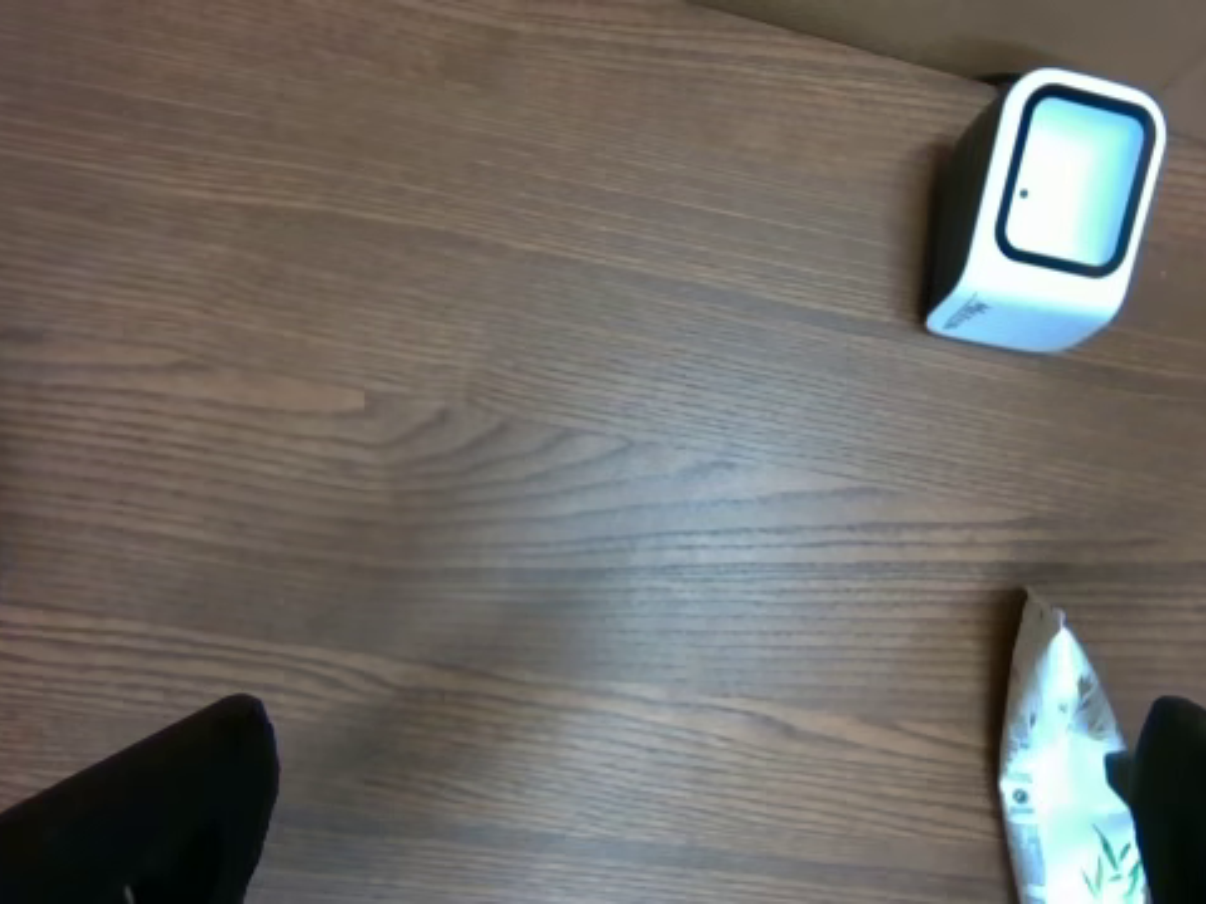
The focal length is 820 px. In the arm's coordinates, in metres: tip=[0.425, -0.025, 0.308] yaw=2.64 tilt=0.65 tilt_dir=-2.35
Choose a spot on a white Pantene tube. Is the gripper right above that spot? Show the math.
White Pantene tube: at (1069, 819)
Spot straight below the gripper: (554, 622)
Error right in the picture ~ 0.259 m
Error up in the picture ~ -0.096 m
Picture right, in the arm's axes = (cos(yaw), sin(yaw)) = (cos(2.64), sin(2.64)) = (-0.877, 0.481)
Picture up, in the arm's axes = (-sin(yaw), cos(yaw)) = (-0.481, -0.877)
Move = error right * picture right + error up * picture up = 0.259 * (-0.877, 0.481) + (-0.096) * (-0.481, -0.877) = (-0.181, 0.209) m
New position = tip + move = (0.425, -0.025) + (-0.181, 0.209) = (0.244, 0.184) m
Length of the move = sqrt((-0.181)**2 + 0.209**2) = 0.276 m
Lined up (within 0.02 m)? 0.276 >= 0.02, so no
